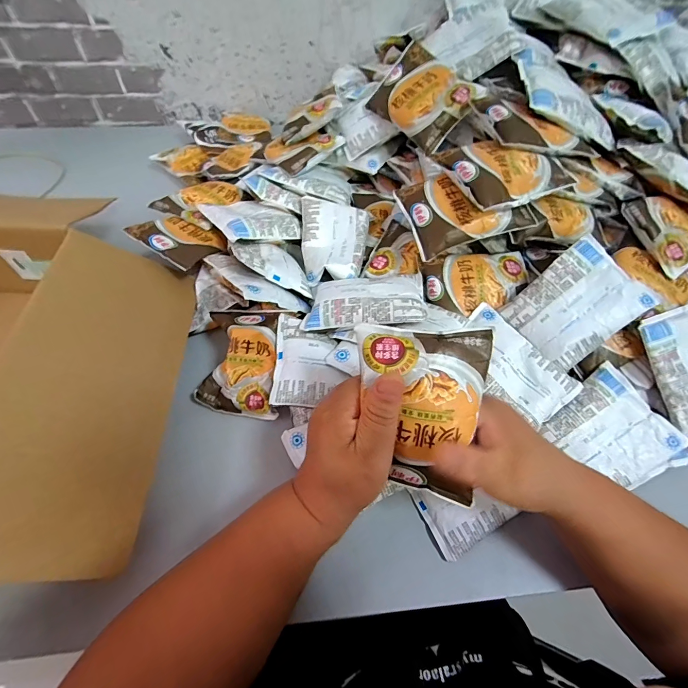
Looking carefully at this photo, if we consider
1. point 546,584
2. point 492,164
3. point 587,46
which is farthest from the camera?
point 587,46

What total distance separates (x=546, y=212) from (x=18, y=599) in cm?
61.0

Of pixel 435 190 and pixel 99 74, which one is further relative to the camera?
pixel 99 74

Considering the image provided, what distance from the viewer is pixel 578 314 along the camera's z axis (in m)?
0.366

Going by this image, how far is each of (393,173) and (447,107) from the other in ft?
0.360

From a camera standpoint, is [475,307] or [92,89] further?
[92,89]

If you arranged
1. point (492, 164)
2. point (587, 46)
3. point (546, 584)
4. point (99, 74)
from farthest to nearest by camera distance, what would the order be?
point (99, 74), point (587, 46), point (492, 164), point (546, 584)

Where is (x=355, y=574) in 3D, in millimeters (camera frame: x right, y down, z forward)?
(10, 201, 310)

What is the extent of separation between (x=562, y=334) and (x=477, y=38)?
0.389m

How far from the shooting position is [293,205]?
457mm

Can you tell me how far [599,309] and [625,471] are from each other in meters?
0.158

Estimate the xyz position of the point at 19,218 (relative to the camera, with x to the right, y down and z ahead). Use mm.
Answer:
(-384, -148, 421)

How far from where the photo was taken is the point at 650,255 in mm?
393

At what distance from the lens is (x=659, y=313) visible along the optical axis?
0.373 meters

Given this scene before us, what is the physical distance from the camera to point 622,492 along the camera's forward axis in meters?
0.278

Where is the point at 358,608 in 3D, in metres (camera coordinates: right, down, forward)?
(0.012, 0.221, 0.297)

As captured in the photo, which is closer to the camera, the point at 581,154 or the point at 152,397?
the point at 152,397

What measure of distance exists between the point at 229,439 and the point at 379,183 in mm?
415

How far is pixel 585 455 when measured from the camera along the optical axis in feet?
1.125

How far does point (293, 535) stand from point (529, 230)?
0.376 meters

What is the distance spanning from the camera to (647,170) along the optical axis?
1.309 ft

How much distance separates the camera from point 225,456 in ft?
1.181

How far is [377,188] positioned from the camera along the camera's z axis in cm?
54.0
